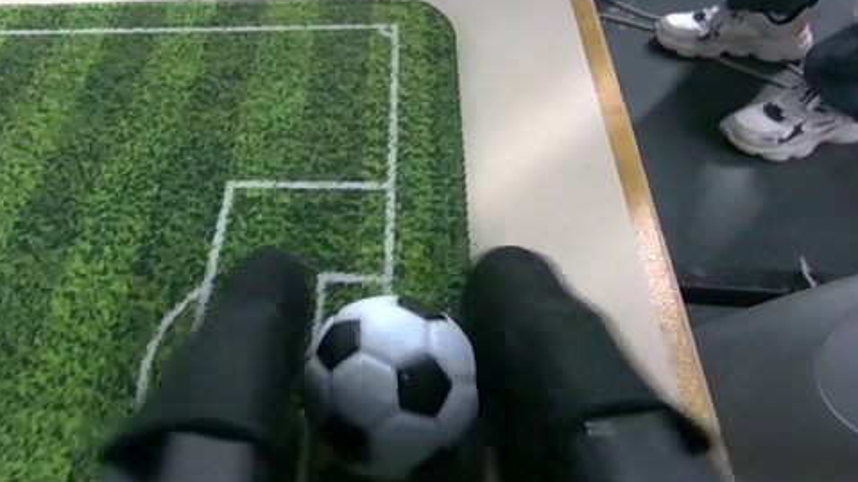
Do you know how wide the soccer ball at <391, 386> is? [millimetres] ~20 millimetres
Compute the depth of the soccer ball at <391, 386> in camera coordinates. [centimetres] ~8.0 centimetres
